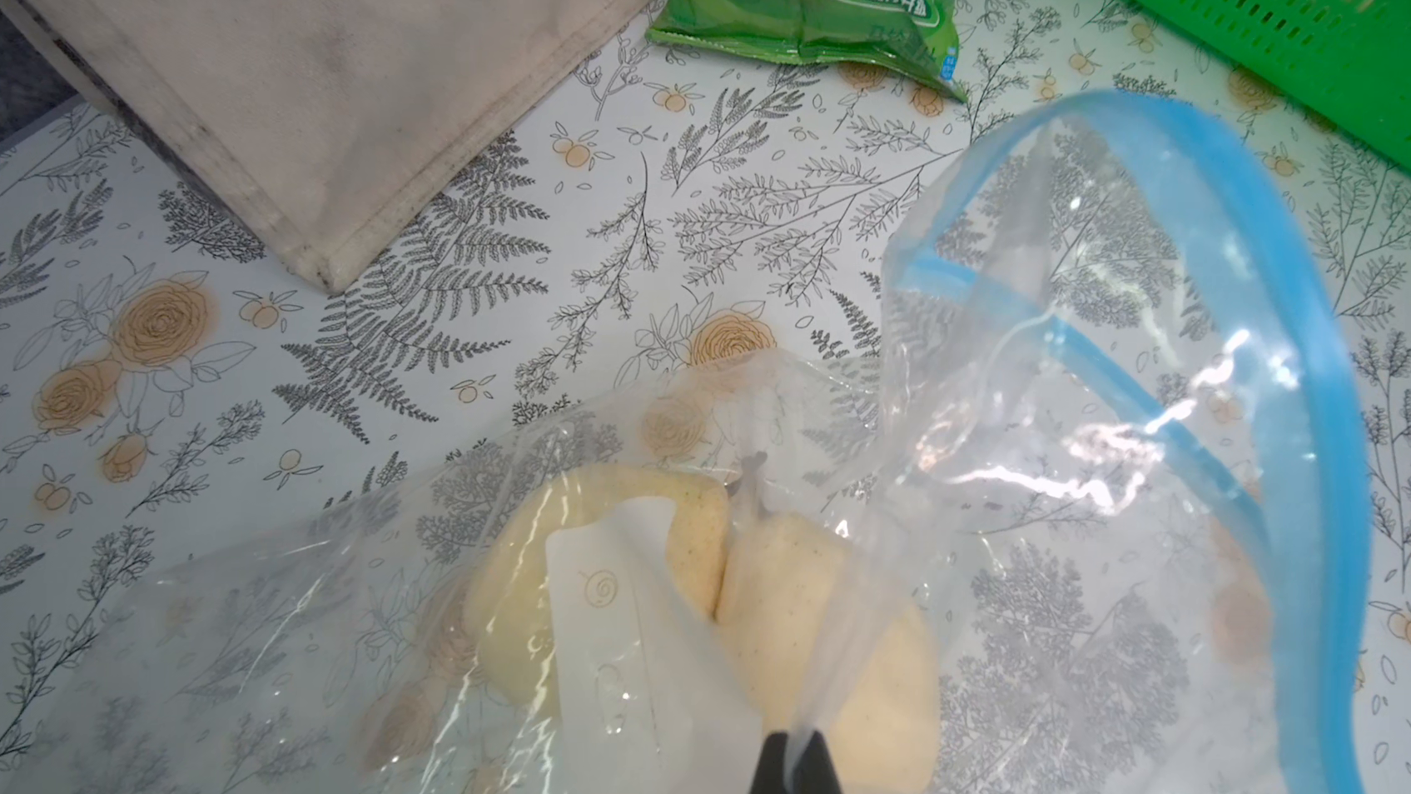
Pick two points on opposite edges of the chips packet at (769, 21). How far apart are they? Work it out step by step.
Real size ≈ 14.8 cm
Opposite edges: (655, 21), (953, 21)
Size in the image = 953 - 655 = 298 px
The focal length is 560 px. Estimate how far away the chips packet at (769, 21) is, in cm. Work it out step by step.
Depth = focal length * real size / size in the image = 560 * 14.8 / 298 = 27.8 cm
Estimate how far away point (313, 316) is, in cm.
25.1
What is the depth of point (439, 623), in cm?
21.7
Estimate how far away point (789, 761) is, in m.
0.085
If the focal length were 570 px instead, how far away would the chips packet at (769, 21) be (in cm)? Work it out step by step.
Depth = focal length * real size / size in the image = 570 * 14.8 / 298 = 28.3 cm
